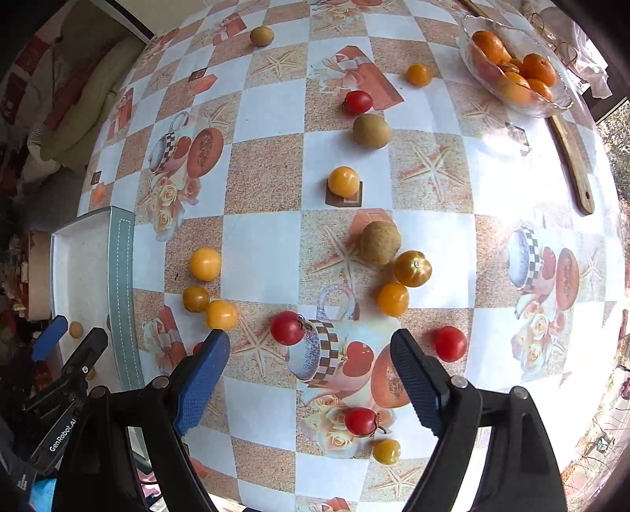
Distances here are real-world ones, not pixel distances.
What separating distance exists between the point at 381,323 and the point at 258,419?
0.13 m

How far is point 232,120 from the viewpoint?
18.6 cm

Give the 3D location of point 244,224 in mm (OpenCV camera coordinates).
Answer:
(-50, -34, 179)

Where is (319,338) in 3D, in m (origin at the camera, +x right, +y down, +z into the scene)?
(0.007, 0.049, 0.165)

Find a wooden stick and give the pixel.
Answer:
(571,166)

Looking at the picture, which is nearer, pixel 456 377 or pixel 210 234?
pixel 456 377

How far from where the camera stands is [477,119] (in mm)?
139

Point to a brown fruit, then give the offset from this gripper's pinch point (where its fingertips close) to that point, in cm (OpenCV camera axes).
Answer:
(380, 242), offset (4.0, -5.1, 0.5)

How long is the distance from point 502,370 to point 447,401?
0.13 m

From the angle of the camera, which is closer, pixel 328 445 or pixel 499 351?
pixel 499 351

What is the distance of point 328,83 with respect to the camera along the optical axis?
0.17 m

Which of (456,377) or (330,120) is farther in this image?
(330,120)

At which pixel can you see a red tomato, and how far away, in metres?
(288, 328), 0.150 metres

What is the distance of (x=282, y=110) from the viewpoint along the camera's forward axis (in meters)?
0.17

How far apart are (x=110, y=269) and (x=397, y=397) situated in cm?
27.3

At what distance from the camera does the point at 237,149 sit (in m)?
0.18

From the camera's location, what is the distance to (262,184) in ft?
0.58

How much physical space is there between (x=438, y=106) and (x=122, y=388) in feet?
1.30

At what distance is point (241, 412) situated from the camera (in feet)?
0.58

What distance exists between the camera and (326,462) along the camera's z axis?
0.16 metres
